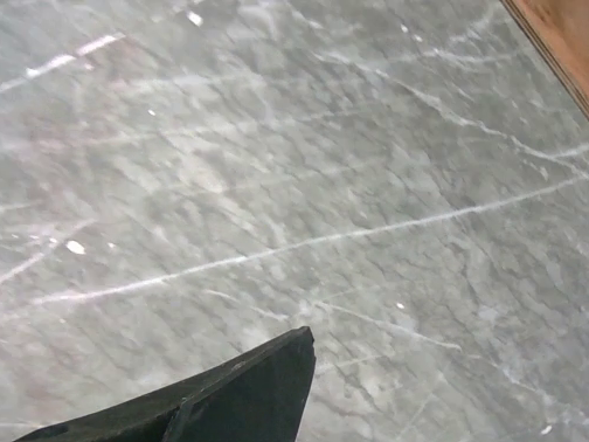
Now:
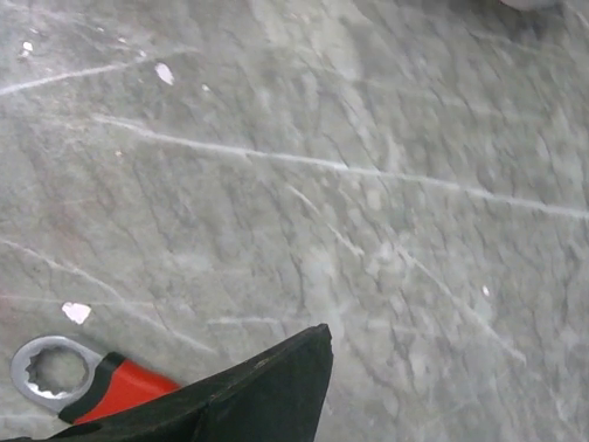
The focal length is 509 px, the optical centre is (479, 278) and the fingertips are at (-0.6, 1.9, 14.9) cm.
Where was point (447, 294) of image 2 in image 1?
[369, 321]
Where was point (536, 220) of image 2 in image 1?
[415, 234]
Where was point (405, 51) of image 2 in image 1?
[253, 154]
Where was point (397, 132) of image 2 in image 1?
[273, 215]
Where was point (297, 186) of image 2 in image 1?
[212, 288]
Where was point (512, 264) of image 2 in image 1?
[412, 276]
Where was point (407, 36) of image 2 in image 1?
[250, 143]
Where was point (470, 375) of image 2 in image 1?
[419, 378]
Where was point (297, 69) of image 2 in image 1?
[176, 202]
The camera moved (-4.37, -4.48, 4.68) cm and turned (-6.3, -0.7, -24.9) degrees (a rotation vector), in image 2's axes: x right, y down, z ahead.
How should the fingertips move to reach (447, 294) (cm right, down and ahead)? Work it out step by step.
In image 1: (369, 321)
Lens distortion: small
Without the rotation = (369, 321) rotated by (6.3, 0.7, 24.9) degrees = (379, 218)
Shift in y = 218 - 294 = -76 px
Pixels from centre = 218 - 278 = -60 px
Depth = (focal length × move down - pixels from centre × move ahead) / shift = (509 × (-4.48) - (-60) × 4.68) / (-76) = (-2280.32 - (-280.8)) / (-76) = -1999.52 / (-76) = 26.3 cm
Right of the camera = (x - centre x) × depth / focal length = (447 - 479) × 26.3 / 509 = -1.7 cm
Down from the camera = (y - centre y) × depth / focal length = (294 - 278) × 26.3 / 509 = 0.8 cm
From the fingertips = (right, down, depth) - fingertips = (-1.7, 0.8, 26.3) - (-0.6, 1.9, 14.9) = (-1.1, -1.1, 11.4) cm
Between the fingers? no
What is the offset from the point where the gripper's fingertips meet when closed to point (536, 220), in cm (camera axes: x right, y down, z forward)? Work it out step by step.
In image 1: (415, 234)
Lens distortion: small
Without the rotation = (415, 234) rotated by (6.3, 0.7, 24.9) degrees = (457, 157)
Shift in x = 457 - 536 = -79 px
Pixels from centre = 457 - 479 = -22 px
Depth = (focal length × move right - pixels from centre × move ahead) / shift = (509 × (-4.37) - (-22) × 4.68) / (-79) = (-2224.33 - (-102.96)) / (-79) = -2121.37 / (-79) = 26.9 cm
Right of the camera = (x - centre x) × depth / focal length = (536 - 479) × 26.9 / 509 = 3.0 cm
Down from the camera = (y - centre y) × depth / focal length = (220 - 278) × 26.9 / 509 = -3.1 cm
From the fingertips = (right, down, depth) - fingertips = (3.0, -3.1, 26.9) - (-0.6, 1.9, 14.9) = (3.6, -5.0, 12.0) cm
Between the fingers? no
